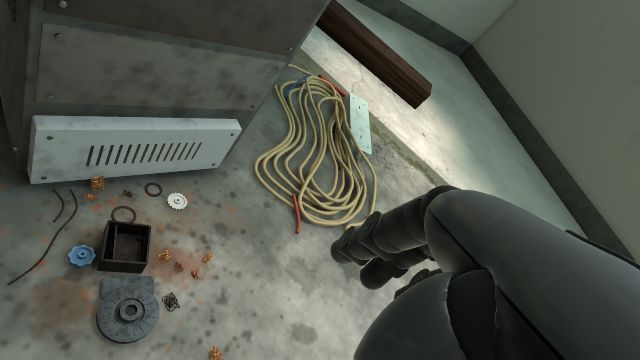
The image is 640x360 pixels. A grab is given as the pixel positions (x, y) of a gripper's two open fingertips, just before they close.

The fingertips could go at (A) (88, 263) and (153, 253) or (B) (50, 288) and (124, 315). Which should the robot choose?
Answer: A

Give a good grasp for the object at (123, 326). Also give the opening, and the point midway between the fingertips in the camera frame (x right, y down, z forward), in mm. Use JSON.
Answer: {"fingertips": [[87, 263], [152, 268]], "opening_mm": 75, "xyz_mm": [-254, 110, 468]}

